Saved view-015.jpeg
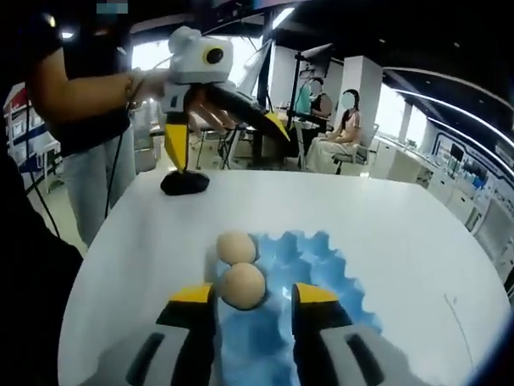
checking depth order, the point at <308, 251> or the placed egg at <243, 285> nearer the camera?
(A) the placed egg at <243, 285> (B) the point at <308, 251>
(A)

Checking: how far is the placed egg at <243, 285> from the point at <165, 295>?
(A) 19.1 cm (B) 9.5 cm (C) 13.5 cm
(B)

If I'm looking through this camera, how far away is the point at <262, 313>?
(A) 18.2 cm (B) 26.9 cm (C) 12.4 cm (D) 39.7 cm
(C)

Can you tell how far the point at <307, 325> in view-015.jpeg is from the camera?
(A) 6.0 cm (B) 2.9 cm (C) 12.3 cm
(A)

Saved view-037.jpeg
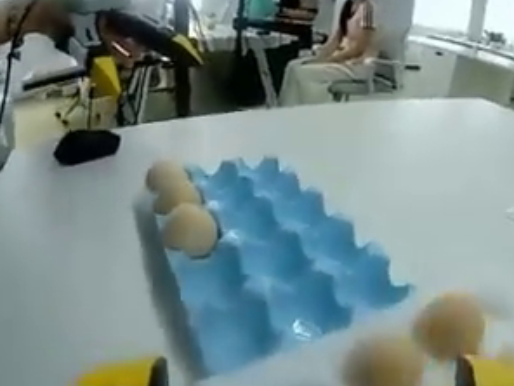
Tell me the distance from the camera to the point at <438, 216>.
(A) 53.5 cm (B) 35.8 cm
(B)

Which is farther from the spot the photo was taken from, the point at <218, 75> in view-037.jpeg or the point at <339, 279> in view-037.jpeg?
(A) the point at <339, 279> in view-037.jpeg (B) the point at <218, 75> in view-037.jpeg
(B)

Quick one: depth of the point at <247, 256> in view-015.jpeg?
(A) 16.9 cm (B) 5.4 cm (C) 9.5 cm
(A)

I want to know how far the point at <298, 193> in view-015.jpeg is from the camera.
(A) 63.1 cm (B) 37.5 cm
(B)

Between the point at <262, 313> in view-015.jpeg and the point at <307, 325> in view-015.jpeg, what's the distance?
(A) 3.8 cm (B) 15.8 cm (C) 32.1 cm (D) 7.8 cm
(D)

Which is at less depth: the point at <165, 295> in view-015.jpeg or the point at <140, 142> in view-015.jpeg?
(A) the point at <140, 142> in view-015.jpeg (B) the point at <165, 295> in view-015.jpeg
(B)

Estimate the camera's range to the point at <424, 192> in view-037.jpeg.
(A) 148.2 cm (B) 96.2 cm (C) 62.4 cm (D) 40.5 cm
(D)

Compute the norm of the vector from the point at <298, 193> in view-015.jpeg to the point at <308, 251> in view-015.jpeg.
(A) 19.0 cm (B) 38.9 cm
(A)

